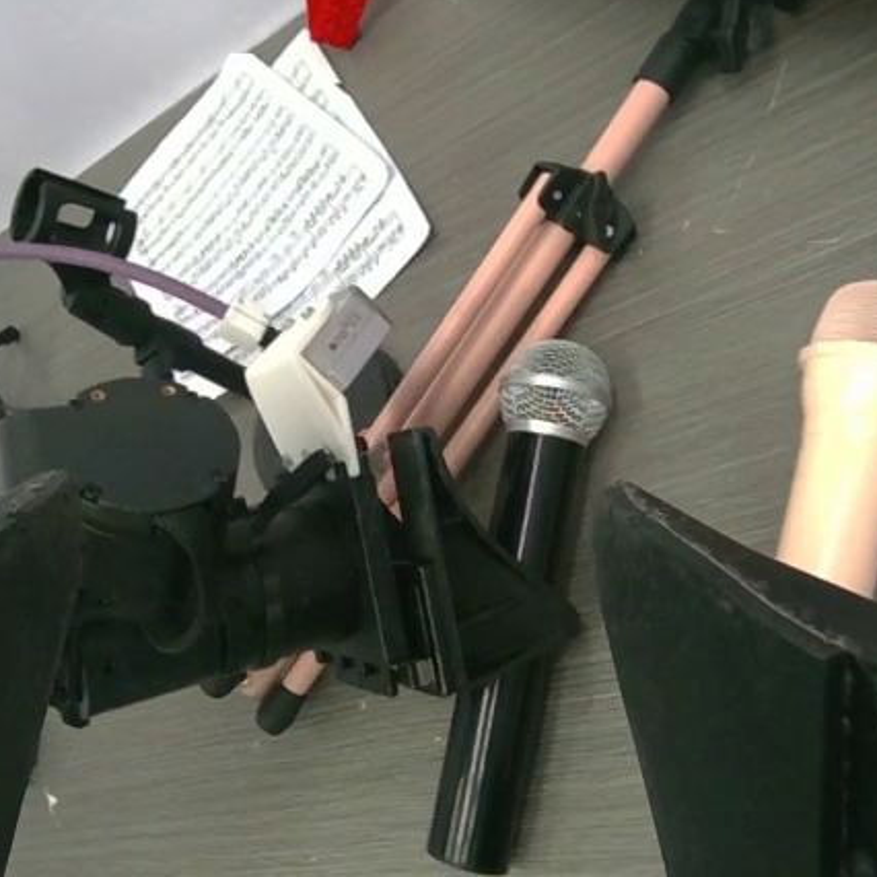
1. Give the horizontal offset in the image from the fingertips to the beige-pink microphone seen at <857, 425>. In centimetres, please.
It's 18.7 cm right.
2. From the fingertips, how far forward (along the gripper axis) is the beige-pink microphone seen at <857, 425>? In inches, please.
Still 4.5 in.
